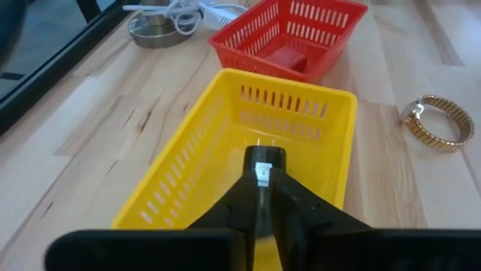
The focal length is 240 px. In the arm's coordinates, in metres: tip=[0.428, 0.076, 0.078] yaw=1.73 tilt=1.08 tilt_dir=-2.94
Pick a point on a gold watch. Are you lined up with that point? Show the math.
Gold watch: at (440, 123)
Spot straight below the gripper: (265, 244)
Gap right in the image ≈ 0.176 m
Gap up in the image ≈ 0.107 m
Image right, in the arm's axes = (cos(yaw), sin(yaw)) = (cos(1.73), sin(1.73)) = (-0.159, 0.987)
Image up, in the arm's axes = (-sin(yaw), cos(yaw)) = (-0.987, -0.159)
Move = gap right × image right + gap up × image up = 0.176 × (-0.159, 0.987) + 0.107 × (-0.987, -0.159) = (-0.134, 0.157) m
Target = tip + move = (0.428, 0.076) + (-0.134, 0.157) = (0.294, 0.233) m
Distance to move = √((-0.134)² + 0.157²) = 0.206 m
Lined up (within 0.02 m)? 0.206 ≥ 0.02, so no
